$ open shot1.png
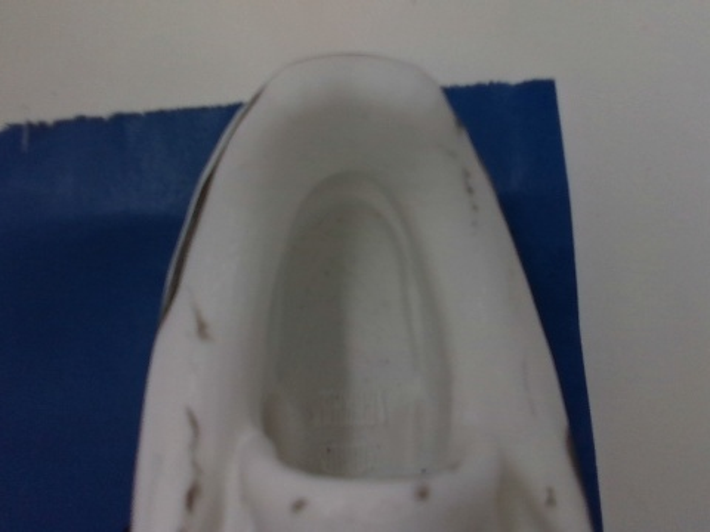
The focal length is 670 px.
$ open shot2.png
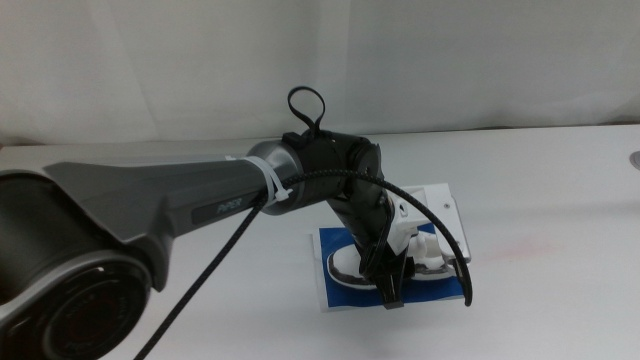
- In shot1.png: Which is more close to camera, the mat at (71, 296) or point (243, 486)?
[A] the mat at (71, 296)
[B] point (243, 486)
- [B]
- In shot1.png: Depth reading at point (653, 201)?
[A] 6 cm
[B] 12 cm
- [B]
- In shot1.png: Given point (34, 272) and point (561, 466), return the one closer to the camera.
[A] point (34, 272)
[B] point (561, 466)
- [B]
